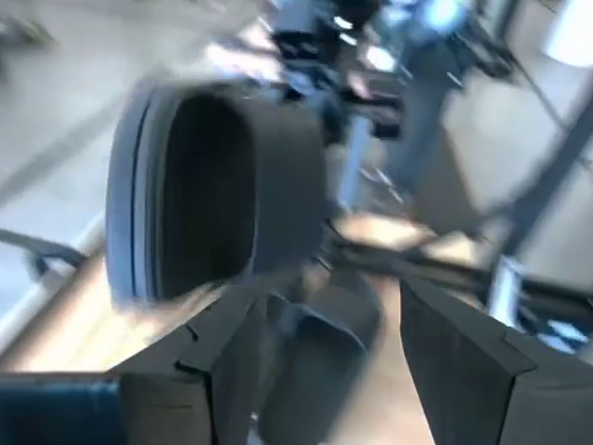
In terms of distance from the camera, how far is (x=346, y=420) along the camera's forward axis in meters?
0.560

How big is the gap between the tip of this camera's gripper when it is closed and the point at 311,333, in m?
0.366

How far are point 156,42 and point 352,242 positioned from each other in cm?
404.2

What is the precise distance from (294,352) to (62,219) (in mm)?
1966

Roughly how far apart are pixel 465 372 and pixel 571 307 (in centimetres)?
83.5

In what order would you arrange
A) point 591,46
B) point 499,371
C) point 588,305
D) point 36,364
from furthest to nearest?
1. point 591,46
2. point 588,305
3. point 36,364
4. point 499,371

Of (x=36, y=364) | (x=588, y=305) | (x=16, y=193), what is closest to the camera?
(x=36, y=364)

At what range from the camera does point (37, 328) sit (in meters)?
0.621

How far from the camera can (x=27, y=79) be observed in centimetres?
315.1

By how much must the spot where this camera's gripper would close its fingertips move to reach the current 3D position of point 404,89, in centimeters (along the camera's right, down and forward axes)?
(8.9, -14.3, 26.1)

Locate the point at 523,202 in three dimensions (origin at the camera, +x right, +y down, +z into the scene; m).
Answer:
(0.351, -0.031, 0.610)

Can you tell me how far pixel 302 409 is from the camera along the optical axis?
39.5 centimetres

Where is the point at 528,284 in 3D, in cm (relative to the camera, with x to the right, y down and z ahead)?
(45.1, 12.1, 76.4)

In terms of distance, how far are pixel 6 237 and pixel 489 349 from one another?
2306 millimetres

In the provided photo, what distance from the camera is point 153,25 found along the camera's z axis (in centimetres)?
440.3

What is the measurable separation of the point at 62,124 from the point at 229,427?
10.272 feet

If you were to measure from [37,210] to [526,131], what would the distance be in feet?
10.437

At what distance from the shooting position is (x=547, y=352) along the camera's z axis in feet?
0.207

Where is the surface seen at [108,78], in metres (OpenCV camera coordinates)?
(-1.548, -1.183, 3.306)

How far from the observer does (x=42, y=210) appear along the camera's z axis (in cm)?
204.5

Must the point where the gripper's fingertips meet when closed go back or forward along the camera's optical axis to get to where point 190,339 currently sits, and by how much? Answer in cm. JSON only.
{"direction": "back", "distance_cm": 4.0}

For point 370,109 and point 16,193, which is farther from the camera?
point 16,193

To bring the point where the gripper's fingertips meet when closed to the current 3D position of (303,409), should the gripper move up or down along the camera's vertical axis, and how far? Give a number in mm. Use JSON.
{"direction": "down", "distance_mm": 166}

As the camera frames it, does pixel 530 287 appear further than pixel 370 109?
Yes

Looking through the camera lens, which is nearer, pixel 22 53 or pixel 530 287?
pixel 530 287

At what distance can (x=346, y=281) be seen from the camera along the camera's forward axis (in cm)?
49.3

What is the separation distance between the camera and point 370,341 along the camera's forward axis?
0.437m
